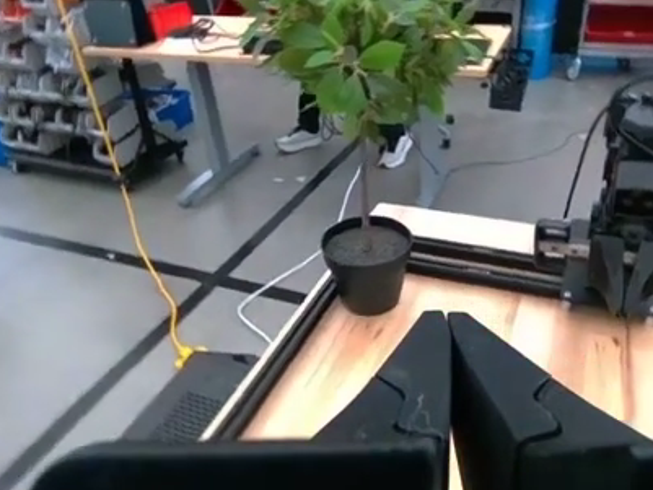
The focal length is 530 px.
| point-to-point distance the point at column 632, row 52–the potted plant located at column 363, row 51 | 4.34m |
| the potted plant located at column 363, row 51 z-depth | 0.50m |
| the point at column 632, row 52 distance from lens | 3.86m |
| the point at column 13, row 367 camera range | 1.97m |
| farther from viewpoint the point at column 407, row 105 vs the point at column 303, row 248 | the point at column 303, row 248 |
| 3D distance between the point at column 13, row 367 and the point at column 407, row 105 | 1.93m |
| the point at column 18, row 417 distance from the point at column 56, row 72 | 1.76m |
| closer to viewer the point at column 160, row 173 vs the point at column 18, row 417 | the point at column 18, row 417 |
